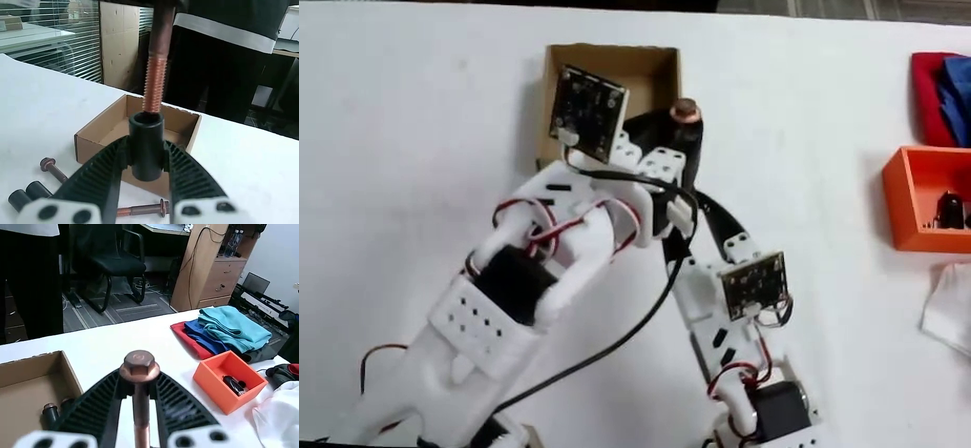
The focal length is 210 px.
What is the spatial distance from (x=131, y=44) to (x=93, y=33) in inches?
11.68

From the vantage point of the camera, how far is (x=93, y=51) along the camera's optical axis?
3.597 ft

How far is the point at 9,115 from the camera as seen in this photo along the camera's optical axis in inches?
15.48

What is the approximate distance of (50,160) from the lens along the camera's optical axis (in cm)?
29.0

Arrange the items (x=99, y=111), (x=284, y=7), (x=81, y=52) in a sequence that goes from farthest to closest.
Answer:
1. (x=81, y=52)
2. (x=284, y=7)
3. (x=99, y=111)

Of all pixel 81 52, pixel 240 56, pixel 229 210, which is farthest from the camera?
pixel 81 52

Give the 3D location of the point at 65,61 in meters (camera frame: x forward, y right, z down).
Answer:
(0.980, -0.411, -0.234)

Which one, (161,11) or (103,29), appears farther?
(103,29)

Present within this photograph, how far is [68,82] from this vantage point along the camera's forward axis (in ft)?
1.761

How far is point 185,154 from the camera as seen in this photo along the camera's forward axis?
116 mm

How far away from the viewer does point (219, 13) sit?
60.7 cm

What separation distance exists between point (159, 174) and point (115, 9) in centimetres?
114.1

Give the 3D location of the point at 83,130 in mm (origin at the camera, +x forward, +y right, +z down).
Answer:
(300, -99, 25)

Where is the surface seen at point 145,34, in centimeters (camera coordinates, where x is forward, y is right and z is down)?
(145.7, -6.0, -53.5)

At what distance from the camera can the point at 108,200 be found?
8.5 centimetres

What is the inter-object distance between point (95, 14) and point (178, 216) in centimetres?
113.0

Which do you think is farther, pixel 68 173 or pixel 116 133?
pixel 116 133

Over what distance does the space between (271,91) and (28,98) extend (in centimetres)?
163.7

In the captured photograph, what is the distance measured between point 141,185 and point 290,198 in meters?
0.216

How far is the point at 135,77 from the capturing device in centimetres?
147.8

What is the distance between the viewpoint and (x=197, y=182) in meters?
0.093

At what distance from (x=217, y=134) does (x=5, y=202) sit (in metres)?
0.354

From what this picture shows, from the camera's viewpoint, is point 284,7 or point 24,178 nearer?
point 24,178
